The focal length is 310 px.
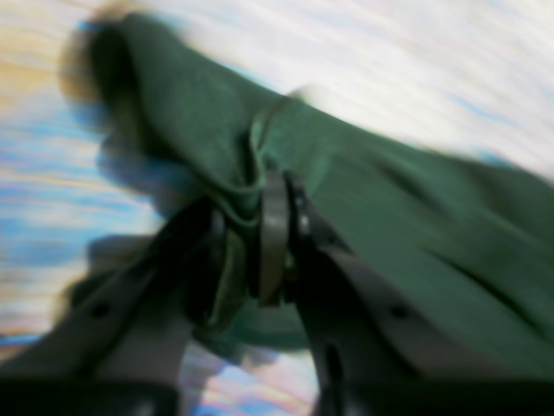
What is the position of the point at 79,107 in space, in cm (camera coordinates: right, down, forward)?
(-11.6, -5.9, 17.6)

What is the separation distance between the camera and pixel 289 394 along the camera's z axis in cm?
20.1

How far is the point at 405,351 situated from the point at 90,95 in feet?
0.661

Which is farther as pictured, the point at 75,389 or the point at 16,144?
the point at 16,144

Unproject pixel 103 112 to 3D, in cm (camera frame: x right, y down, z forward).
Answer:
(-10.3, -5.6, 17.9)

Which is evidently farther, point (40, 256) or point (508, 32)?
point (508, 32)

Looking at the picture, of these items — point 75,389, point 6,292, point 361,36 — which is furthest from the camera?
point 361,36

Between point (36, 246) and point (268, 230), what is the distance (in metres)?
0.153

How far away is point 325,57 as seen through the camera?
8.34 inches

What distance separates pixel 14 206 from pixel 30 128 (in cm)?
4.5

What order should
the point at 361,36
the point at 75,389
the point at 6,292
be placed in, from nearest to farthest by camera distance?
the point at 75,389 → the point at 6,292 → the point at 361,36

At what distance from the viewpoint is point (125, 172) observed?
0.181 metres

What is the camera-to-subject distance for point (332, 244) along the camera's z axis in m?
0.087

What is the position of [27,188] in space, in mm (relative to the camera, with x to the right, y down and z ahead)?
(-141, -11, 168)

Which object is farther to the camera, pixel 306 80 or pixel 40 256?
pixel 306 80

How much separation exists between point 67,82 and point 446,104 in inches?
9.80

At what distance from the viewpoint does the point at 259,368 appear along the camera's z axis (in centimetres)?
19.5

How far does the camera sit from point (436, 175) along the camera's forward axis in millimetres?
206

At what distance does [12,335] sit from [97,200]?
8.9cm

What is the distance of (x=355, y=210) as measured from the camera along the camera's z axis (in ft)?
0.631

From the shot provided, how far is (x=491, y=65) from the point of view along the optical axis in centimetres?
24.0

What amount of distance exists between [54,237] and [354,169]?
181 mm

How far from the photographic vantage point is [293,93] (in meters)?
0.206
